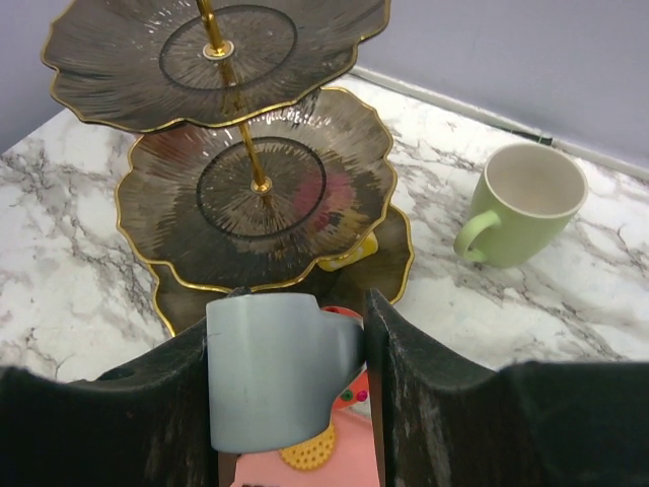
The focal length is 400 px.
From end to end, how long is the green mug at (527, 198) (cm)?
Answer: The object referred to as the green mug at (527, 198) is roughly 11.4 cm long.
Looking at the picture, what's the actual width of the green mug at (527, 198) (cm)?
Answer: For the green mug at (527, 198), the width is 7.5 cm.
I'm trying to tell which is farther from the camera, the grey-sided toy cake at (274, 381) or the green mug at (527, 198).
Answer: In terms of distance to the camera, between the grey-sided toy cake at (274, 381) and the green mug at (527, 198) the larger belongs to the green mug.
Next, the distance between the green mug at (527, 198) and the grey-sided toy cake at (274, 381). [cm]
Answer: Taking depth into account, the green mug at (527, 198) and the grey-sided toy cake at (274, 381) are 34.9 cm apart.
